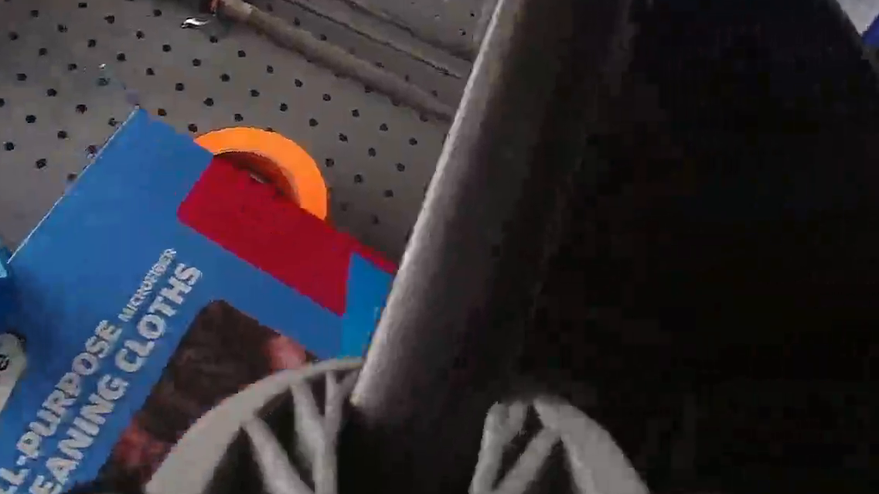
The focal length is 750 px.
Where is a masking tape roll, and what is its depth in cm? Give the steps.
Position in the image: (257, 150)
Edge pixels: (222, 128), (327, 193)
Apparent size = √((327 - 222)² + (193 - 128)²) = 123 px
Physical size ≈ 8.6 cm
Depth = focal length · physical size / apparent size = 750 · 8.6 / 123 = 52.4 cm
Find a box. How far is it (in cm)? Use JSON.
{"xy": [168, 283], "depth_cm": 29.6}
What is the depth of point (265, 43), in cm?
59.1
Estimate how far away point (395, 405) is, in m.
0.096
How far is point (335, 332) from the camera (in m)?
0.313
